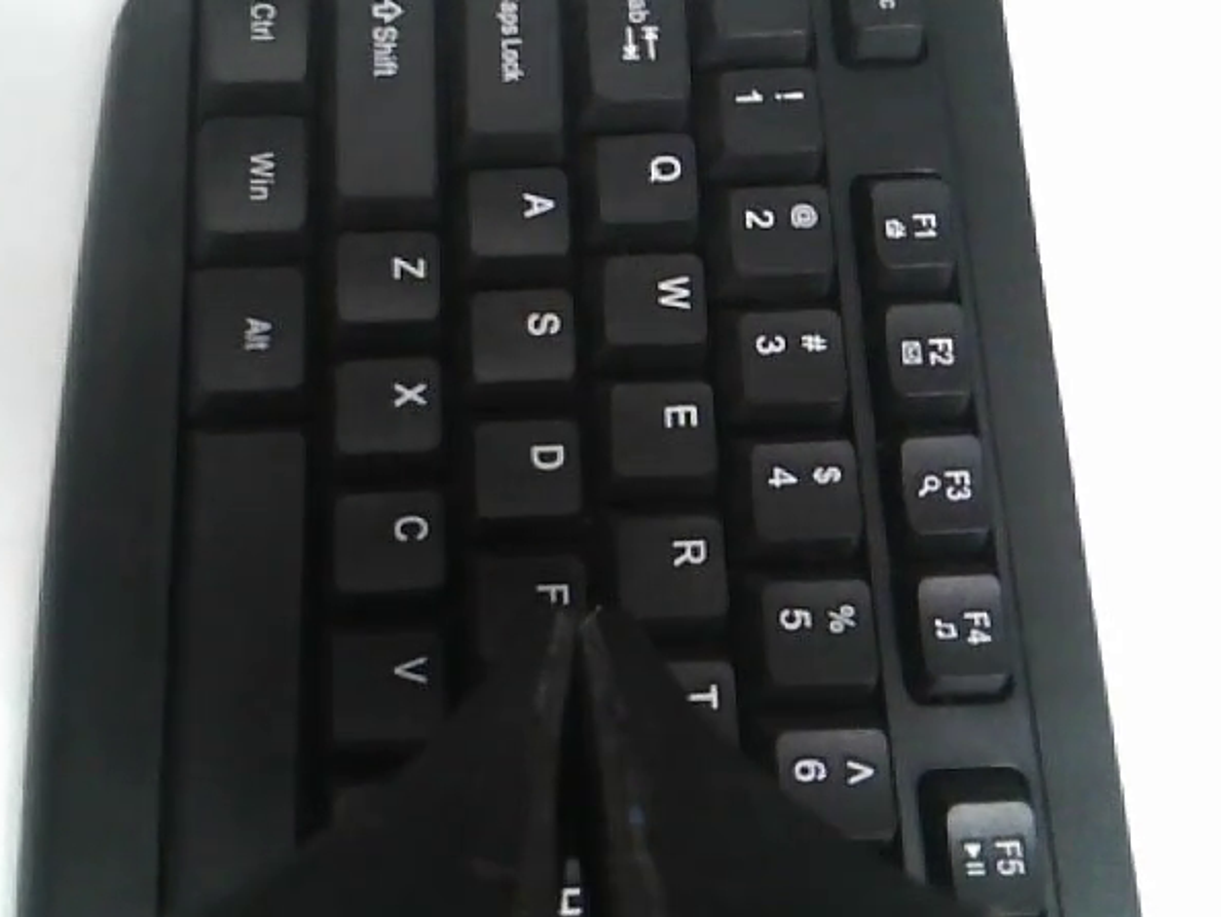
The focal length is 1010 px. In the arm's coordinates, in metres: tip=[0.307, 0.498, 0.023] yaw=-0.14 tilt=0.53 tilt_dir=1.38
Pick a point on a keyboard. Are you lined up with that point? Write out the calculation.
Keyboard: pixel (525, 332)
Spot straight below the gripper: (568, 726)
Gap right in the picture ≈ -0.008 m
Gap up in the picture ≈ 0.053 m
Picture right, in the arm's axes = (cos(yaw), sin(yaw)) = (cos(-0.14), sin(-0.14)) = (0.990, -0.140)
Picture up, in the arm's axes = (-sin(yaw), cos(yaw)) = (0.140, 0.990)
Move = gap right * picture right + gap up * picture up = -0.008 * (0.990, -0.140) + 0.053 * (0.140, 0.990) = (0.000, 0.054) m
Target = tip + move = (0.307, 0.498) + (0.000, 0.054) = (0.307, 0.552) m
Length of the move = sqrt(0.000^2 + 0.054^2) = 0.054 m
Lined up (within 0.02 m)? 0.054 >= 0.02, so no
